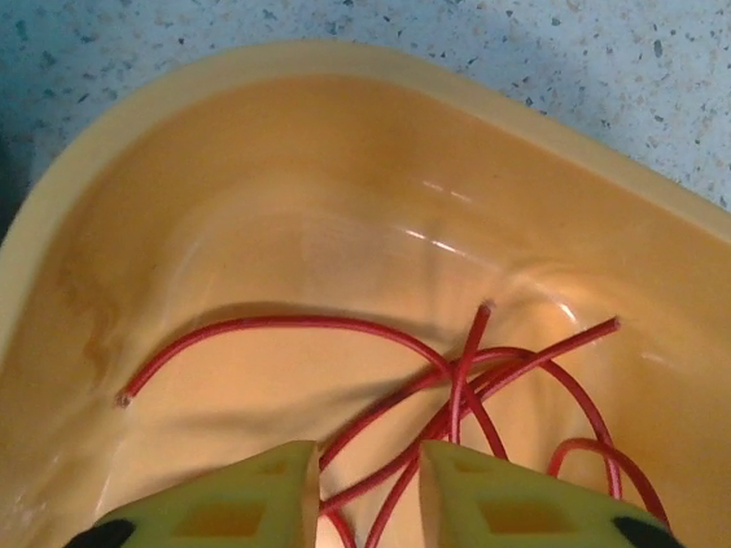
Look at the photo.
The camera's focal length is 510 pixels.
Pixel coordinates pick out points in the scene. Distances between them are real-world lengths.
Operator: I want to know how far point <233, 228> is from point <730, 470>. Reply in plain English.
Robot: They're about 13.5 cm apart.
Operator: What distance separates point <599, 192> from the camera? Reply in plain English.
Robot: Roughly 9.1 cm.
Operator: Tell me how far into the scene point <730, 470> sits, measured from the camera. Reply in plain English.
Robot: Depth: 12.1 cm.
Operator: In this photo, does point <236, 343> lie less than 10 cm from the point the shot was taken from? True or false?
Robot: False
